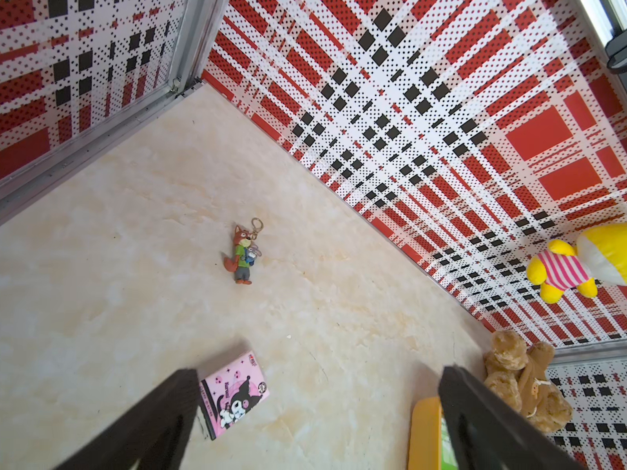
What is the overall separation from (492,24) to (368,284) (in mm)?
436

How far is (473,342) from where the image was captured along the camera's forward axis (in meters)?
0.707

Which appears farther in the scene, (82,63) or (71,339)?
(82,63)

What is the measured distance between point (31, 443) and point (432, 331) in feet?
2.111

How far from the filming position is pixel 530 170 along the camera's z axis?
19.07 inches

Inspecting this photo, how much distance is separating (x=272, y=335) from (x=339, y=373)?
0.421ft

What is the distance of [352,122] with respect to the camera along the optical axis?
0.517 metres

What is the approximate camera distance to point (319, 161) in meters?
0.598

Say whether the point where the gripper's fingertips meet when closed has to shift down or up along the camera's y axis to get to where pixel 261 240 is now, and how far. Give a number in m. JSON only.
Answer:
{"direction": "up", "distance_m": 0.042}

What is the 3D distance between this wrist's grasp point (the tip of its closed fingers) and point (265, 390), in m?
0.254

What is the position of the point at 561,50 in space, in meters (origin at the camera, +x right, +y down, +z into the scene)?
(0.346, -0.241, 0.358)

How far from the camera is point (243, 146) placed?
0.489 meters

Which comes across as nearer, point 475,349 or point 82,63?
point 82,63

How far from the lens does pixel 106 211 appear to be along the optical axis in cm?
31.2

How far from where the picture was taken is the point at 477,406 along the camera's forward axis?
0.249 ft

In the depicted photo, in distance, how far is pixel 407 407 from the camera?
47.1cm

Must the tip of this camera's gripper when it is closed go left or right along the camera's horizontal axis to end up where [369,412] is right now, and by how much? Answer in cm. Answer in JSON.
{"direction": "right", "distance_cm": 8.8}

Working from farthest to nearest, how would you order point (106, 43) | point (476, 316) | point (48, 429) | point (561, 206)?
1. point (476, 316)
2. point (561, 206)
3. point (106, 43)
4. point (48, 429)

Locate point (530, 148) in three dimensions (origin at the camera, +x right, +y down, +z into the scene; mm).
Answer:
(384, -144, 457)

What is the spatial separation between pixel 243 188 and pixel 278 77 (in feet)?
0.699

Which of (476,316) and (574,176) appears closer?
(574,176)

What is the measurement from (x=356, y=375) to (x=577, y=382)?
0.781 metres

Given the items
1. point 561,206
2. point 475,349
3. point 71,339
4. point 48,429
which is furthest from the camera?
point 475,349

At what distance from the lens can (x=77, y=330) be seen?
25.8 cm

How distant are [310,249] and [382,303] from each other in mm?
193

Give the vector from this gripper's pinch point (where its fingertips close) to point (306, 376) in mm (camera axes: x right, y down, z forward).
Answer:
(-12, 139, 283)

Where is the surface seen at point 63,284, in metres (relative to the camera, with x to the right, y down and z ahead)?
(-0.245, 0.046, 0.265)
